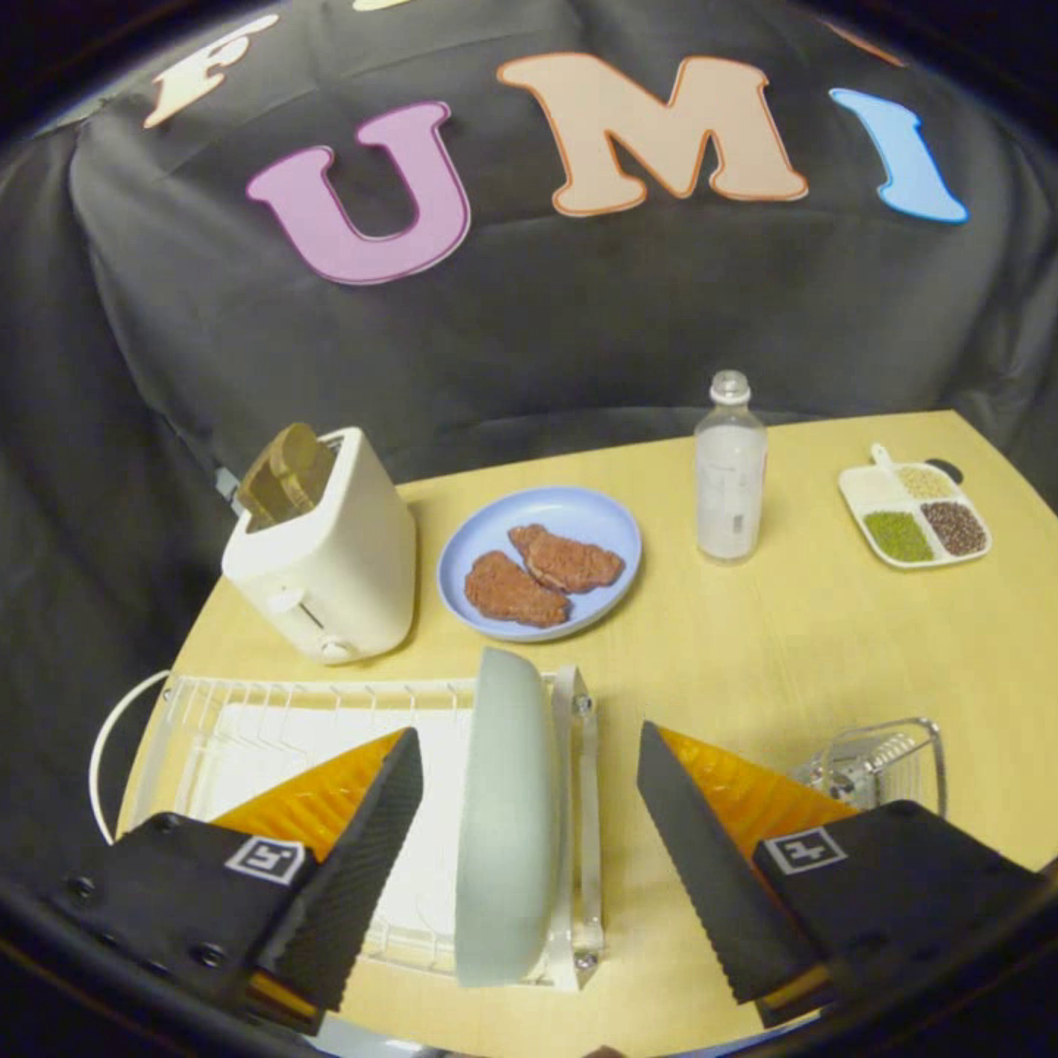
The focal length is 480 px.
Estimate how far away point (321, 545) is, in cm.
33.9
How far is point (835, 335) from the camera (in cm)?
51.1
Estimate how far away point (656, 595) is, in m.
0.406
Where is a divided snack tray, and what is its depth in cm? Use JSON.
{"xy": [889, 490], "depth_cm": 40.9}
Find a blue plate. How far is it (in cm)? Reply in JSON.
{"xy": [576, 512], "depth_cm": 50.0}
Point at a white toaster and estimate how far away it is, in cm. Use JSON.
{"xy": [322, 570], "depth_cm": 34.6}
